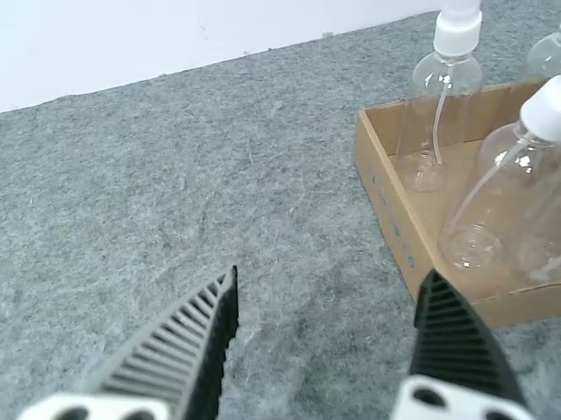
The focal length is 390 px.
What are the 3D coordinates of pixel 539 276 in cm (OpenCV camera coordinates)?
(16.1, 3.9, 24.5)

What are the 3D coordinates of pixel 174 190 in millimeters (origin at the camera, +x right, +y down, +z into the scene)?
(-88, -19, 333)

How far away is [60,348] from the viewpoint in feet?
0.810

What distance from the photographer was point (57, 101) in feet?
1.476

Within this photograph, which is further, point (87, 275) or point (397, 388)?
point (87, 275)

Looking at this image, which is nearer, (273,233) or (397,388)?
(397,388)

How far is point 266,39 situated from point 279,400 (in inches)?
15.87

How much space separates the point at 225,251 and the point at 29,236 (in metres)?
0.163

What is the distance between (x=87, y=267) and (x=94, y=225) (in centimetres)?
4.1

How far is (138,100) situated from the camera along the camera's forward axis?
43.4 centimetres

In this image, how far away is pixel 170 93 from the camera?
1.439ft

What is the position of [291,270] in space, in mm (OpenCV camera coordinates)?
(8, 39, 267)

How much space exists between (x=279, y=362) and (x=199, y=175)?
17.9 centimetres

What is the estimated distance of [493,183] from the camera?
223mm

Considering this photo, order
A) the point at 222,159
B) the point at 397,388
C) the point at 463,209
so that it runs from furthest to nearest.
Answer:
the point at 222,159, the point at 463,209, the point at 397,388

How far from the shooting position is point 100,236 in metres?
0.306

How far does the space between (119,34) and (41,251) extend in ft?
0.824

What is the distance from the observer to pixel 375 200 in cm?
28.0

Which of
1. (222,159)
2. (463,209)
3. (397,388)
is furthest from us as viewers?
(222,159)

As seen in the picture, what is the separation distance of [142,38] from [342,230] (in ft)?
1.044

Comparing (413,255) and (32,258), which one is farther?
(32,258)

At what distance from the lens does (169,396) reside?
8.0 cm

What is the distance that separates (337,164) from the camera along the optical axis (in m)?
0.332
